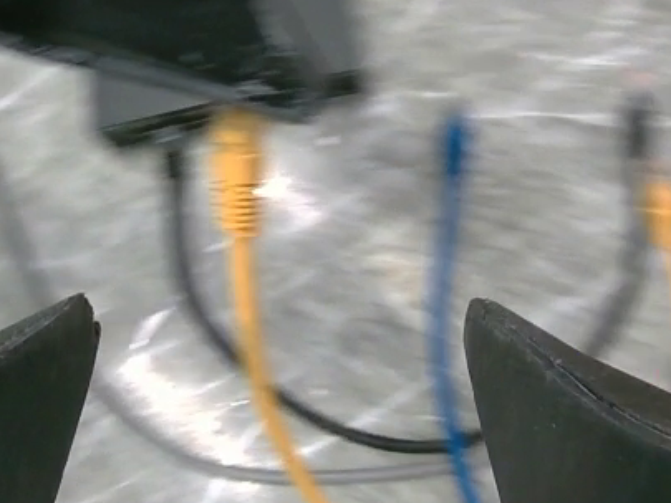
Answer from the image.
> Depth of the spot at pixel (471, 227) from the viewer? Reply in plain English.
Its depth is about 33.9 cm.
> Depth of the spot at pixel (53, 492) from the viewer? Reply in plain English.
Its depth is about 12.4 cm.
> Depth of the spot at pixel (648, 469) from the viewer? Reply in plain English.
Its depth is about 7.3 cm.
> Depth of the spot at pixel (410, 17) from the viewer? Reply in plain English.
Its depth is about 37.6 cm.
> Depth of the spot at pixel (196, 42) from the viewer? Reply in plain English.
Its depth is about 15.0 cm.
